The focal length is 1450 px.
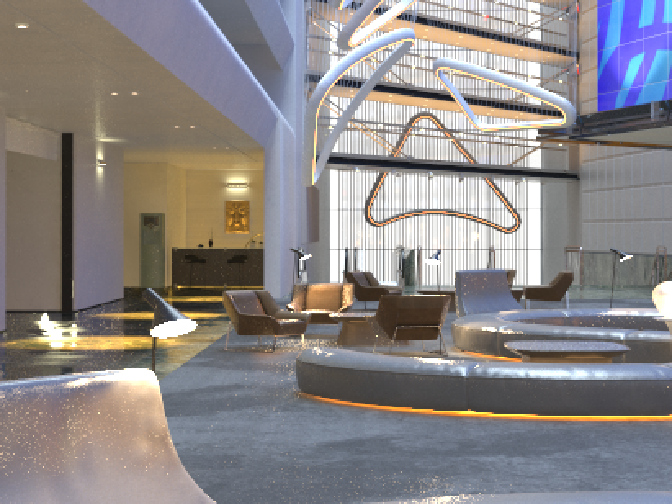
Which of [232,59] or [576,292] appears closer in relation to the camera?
[232,59]

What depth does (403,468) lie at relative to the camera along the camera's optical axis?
30.6ft

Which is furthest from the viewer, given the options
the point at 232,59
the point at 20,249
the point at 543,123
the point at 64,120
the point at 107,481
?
the point at 543,123

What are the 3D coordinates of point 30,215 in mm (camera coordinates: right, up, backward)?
(-5888, 709, -27748)

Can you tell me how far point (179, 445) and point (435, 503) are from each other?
4.69 metres

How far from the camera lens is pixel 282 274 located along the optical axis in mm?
33754

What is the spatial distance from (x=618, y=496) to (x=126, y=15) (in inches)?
356

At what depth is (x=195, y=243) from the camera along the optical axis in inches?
1755

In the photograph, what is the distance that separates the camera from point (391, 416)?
471 inches

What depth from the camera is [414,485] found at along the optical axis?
8.73m

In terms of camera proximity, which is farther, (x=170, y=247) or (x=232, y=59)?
(x=170, y=247)

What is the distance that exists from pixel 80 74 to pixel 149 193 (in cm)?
2267

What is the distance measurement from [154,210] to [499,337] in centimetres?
2416

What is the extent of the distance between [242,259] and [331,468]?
2979cm

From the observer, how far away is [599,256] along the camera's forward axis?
58.0 metres

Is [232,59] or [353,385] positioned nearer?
[353,385]

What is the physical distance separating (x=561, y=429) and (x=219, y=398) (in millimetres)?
3444

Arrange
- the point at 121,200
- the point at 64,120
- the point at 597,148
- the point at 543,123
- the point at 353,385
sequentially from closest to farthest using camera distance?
the point at 353,385 < the point at 64,120 < the point at 121,200 < the point at 543,123 < the point at 597,148

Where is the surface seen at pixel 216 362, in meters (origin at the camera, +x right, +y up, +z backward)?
(-1.39, -1.28, -16.86)

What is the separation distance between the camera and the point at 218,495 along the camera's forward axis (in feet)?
27.5

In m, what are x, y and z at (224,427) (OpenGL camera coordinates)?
(-0.86, -1.36, -11.24)

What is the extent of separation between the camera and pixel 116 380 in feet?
17.8

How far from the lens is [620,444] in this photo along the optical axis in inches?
411
